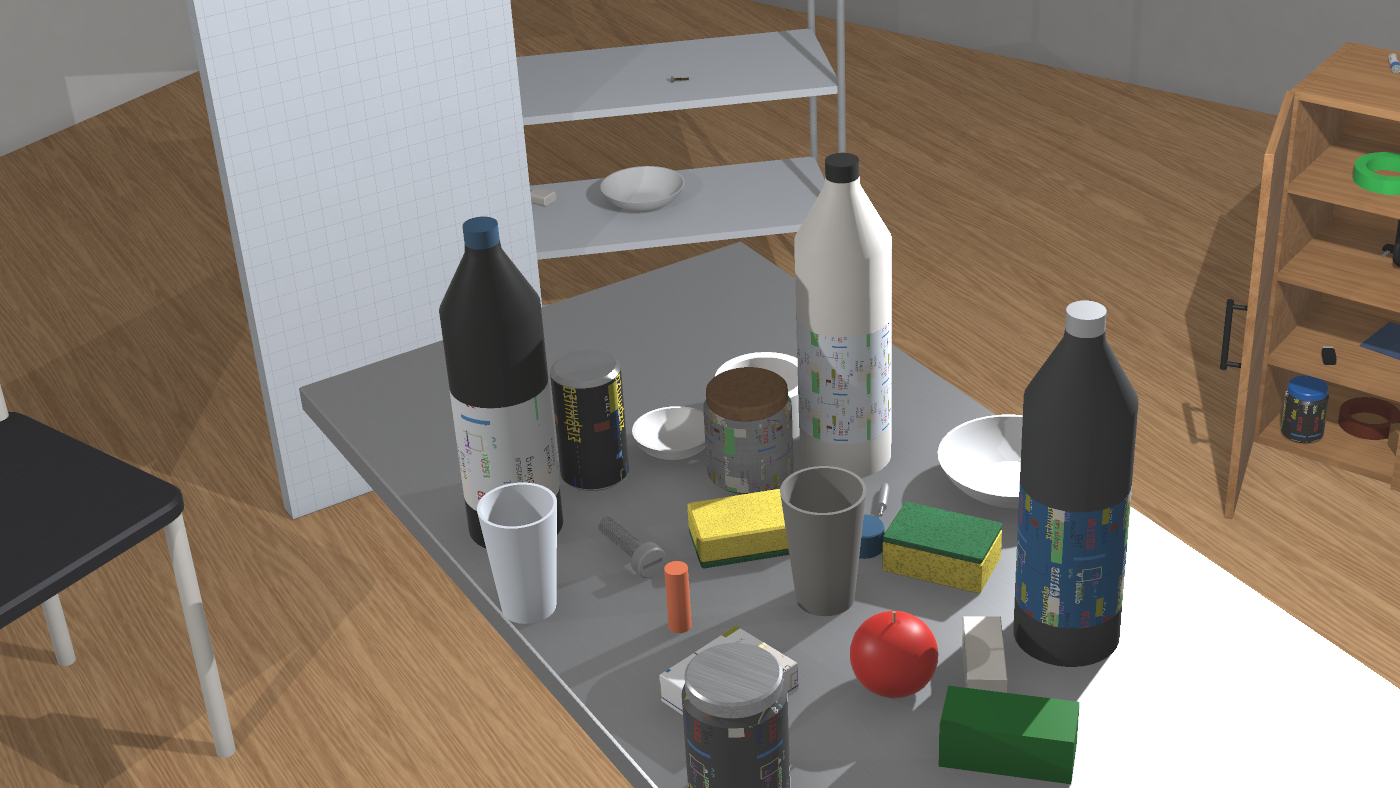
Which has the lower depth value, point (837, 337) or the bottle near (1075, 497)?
the bottle near (1075, 497)
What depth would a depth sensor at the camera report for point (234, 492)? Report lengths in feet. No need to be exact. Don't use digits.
twelve feet
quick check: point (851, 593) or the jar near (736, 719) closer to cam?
the jar near (736, 719)
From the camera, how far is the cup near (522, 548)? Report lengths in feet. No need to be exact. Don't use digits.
five feet
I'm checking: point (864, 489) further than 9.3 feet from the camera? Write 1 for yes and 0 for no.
0
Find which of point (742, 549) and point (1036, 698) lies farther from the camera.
point (742, 549)
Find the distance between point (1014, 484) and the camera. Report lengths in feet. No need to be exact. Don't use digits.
six feet
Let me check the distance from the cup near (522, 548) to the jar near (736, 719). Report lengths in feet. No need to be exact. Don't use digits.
one foot
